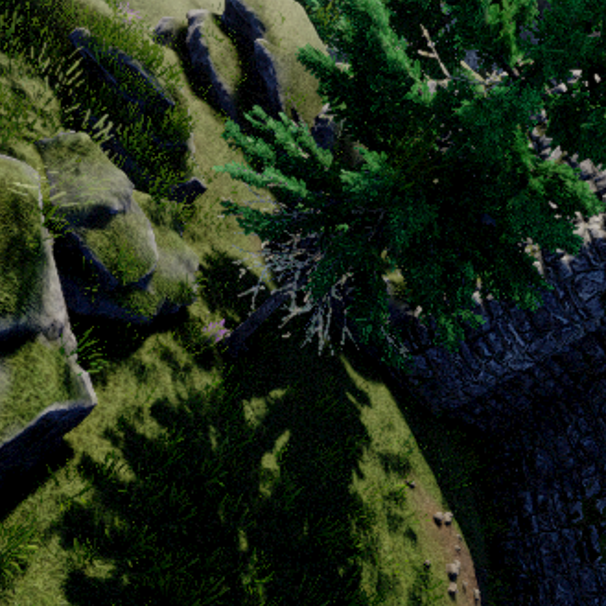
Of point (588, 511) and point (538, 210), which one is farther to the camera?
point (588, 511)

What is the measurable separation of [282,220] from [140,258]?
11.3 ft

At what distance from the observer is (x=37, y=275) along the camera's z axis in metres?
8.85

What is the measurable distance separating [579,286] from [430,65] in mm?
6868

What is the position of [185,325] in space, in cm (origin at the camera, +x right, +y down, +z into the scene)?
(-252, 55, 1273)

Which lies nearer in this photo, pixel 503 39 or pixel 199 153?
pixel 503 39

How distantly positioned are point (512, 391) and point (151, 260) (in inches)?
455

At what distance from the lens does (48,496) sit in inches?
337

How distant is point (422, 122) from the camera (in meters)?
9.60

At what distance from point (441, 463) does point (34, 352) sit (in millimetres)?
10638

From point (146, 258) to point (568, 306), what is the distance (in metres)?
10.5

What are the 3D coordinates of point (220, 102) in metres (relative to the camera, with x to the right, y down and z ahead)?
(-2.75, -6.52, 20.84)

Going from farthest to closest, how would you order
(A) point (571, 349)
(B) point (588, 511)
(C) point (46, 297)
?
(A) point (571, 349), (B) point (588, 511), (C) point (46, 297)

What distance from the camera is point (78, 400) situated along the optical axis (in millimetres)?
8958

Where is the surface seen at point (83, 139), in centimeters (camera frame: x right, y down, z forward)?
(-424, -307, 1207)

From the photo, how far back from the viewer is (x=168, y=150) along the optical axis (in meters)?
15.6

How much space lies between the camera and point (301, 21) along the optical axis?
24.3 metres

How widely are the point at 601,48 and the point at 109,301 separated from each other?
348 inches

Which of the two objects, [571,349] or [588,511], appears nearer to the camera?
[588,511]

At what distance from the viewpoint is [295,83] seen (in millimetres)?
21083

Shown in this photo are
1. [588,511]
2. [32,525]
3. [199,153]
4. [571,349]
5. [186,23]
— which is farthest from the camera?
[186,23]

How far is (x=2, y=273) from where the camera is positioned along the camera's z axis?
27.5ft

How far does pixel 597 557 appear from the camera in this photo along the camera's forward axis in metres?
14.5
